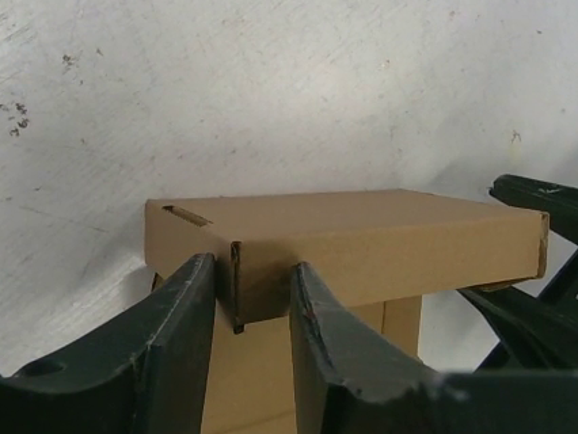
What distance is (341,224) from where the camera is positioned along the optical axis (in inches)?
6.58

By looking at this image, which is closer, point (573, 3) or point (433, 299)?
point (433, 299)

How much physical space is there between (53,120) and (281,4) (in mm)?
105

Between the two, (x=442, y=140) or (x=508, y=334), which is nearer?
(x=508, y=334)

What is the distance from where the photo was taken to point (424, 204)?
22.0cm

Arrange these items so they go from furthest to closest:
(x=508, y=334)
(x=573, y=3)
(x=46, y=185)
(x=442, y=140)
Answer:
(x=573, y=3) → (x=442, y=140) → (x=508, y=334) → (x=46, y=185)

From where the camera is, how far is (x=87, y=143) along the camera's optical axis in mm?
192

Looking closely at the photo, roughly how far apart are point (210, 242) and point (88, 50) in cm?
9.1

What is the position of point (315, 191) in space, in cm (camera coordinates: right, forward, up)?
(1.2, 24.8, 1.2)

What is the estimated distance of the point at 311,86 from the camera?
23.8 cm

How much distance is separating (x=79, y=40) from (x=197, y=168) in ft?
0.213

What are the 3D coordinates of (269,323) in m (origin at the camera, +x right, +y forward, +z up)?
(-0.009, 0.242, -0.048)

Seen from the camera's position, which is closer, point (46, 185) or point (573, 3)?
point (46, 185)

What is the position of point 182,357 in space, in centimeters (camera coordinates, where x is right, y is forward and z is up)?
(-2.0, 9.8, -2.6)

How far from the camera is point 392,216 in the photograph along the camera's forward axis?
0.186 meters

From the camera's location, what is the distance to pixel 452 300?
0.311 m

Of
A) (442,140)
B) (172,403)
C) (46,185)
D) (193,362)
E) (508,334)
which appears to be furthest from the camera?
(442,140)

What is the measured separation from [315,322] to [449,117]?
0.710ft

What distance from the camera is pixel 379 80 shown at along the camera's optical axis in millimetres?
257

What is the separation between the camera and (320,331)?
0.093m

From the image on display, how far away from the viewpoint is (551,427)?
0.104ft

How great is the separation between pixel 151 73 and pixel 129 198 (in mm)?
48

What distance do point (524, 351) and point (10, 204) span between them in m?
0.210
